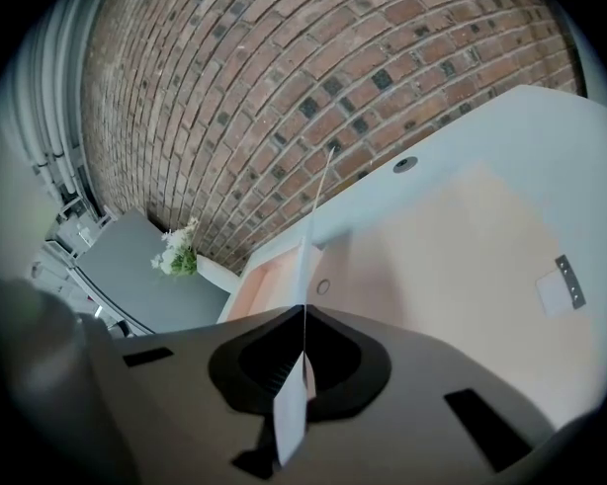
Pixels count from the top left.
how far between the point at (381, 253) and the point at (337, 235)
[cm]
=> 11.9
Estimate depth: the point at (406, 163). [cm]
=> 26.6
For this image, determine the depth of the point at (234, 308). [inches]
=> 12.6
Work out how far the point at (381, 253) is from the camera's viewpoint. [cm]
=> 19.5
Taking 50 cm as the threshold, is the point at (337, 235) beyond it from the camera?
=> no
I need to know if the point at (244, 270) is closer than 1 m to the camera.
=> yes
